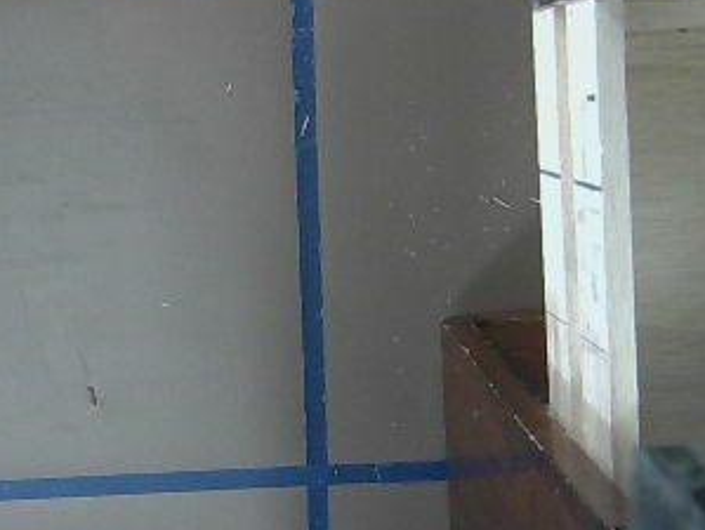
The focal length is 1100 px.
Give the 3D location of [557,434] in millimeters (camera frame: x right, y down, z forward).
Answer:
(66, 55, 376)

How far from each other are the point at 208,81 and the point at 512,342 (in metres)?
0.17

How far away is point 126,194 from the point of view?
0.48m

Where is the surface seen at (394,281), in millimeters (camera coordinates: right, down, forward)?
(19, 7, 507)

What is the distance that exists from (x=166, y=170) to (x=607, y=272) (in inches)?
8.63

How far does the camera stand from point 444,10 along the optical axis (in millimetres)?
483

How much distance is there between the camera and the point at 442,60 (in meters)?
0.49

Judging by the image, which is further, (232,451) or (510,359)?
(232,451)

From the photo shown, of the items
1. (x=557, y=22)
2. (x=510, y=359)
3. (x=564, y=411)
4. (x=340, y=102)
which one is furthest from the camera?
(x=340, y=102)

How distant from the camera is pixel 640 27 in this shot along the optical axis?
371 millimetres

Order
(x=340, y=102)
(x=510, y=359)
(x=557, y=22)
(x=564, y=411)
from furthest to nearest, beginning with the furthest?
(x=340, y=102) → (x=510, y=359) → (x=564, y=411) → (x=557, y=22)

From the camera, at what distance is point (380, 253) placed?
503 millimetres

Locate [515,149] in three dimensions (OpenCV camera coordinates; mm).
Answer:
(72, -52, 501)

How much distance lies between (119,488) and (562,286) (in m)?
0.24

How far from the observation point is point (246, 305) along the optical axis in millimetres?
501

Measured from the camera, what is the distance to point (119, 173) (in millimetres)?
481

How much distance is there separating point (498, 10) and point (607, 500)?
0.24 metres

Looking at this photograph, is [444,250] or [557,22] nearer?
[557,22]

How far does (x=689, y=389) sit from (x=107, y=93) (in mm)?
262

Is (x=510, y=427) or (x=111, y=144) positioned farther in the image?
(x=111, y=144)

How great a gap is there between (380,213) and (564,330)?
0.14 m

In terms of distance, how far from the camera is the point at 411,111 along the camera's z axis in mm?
491

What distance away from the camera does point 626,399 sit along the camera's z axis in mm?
342
